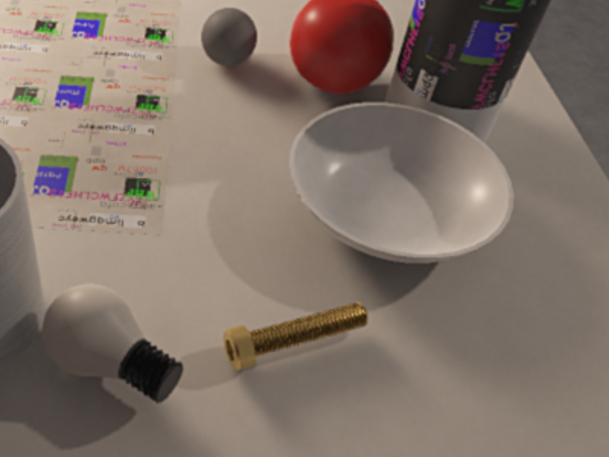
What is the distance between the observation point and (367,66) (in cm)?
58.0

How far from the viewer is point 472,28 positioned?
0.517 metres

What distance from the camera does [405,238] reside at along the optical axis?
0.515 m

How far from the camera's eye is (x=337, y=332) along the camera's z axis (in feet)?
1.447

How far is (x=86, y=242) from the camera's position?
0.470 meters

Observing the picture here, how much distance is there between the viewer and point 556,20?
7.784ft

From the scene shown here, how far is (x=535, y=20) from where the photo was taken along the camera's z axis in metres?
0.525

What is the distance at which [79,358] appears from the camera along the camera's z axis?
0.373 m

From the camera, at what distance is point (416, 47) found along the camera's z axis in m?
0.553
